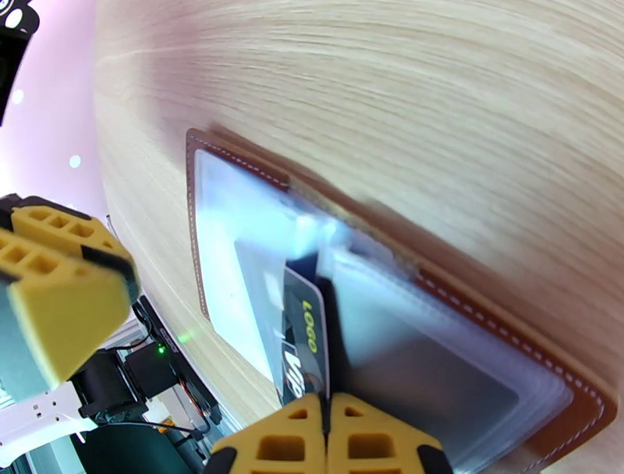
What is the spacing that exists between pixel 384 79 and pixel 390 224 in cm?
3.1

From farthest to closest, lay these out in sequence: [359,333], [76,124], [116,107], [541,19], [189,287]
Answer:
[76,124], [116,107], [189,287], [359,333], [541,19]

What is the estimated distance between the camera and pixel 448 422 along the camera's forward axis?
0.227 feet

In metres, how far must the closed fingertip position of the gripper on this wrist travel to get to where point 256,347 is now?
0.059

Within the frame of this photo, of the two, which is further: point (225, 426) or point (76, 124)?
point (76, 124)

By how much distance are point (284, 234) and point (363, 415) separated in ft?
0.174

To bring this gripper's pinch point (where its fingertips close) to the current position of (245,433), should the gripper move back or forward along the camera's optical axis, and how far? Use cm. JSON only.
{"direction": "back", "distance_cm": 2.4}

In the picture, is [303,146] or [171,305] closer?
[303,146]

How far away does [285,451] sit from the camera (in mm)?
70

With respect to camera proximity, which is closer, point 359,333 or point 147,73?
point 359,333

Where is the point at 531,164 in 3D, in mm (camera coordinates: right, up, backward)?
(35, 13, -45)

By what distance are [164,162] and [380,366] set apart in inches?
6.04

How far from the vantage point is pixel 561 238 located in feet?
0.147

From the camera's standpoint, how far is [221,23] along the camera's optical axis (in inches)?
3.41

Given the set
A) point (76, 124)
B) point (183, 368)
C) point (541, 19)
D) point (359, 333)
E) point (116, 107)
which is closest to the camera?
point (541, 19)

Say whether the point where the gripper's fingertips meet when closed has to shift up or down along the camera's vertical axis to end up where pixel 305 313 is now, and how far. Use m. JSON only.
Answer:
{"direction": "up", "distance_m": 0.031}

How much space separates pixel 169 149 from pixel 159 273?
0.148m

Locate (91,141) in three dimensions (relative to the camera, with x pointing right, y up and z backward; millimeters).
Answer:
(-385, 173, -417)

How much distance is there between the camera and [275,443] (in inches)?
2.68

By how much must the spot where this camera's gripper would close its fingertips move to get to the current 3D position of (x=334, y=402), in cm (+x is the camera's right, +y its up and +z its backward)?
(0.1, 0.6, 0.8)

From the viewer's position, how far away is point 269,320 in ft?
0.373

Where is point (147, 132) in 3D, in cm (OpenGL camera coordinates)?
(-10.8, 6.9, -17.1)

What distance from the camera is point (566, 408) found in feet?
0.152

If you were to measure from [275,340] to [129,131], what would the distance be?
0.199 metres

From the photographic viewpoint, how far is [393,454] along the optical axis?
61 millimetres

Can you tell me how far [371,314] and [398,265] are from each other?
0.014 meters

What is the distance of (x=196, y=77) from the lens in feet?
0.358
